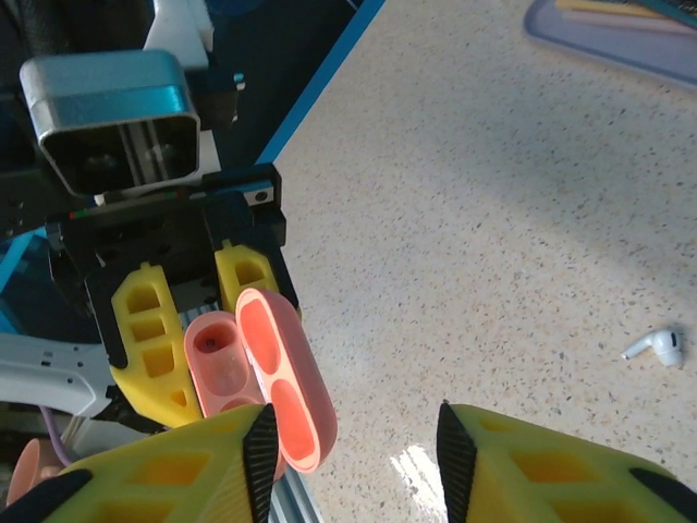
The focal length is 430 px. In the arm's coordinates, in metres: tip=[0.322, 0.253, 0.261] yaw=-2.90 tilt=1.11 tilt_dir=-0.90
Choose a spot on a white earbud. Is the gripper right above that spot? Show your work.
White earbud: at (664, 342)
Going straight down, the gripper lands at: (613, 467)
Offset right in the image ~ 0.049 m
Offset up in the image ~ 0.066 m
Image right, in the arm's axes = (cos(yaw), sin(yaw)) = (cos(-2.90), sin(-2.90)) = (-0.971, -0.239)
Image up, in the arm's axes = (-sin(yaw), cos(yaw)) = (0.239, -0.971)
Move = offset right * image right + offset up * image up = 0.049 * (-0.971, -0.239) + 0.066 * (0.239, -0.971) = (-0.032, -0.076) m
New position = tip + move = (0.322, 0.253) + (-0.032, -0.076) = (0.290, 0.177) m
Distance to move = sqrt((-0.032)**2 + (-0.076)**2) = 0.082 m
Lined up (within 0.02 m)? 0.082 >= 0.02, so no
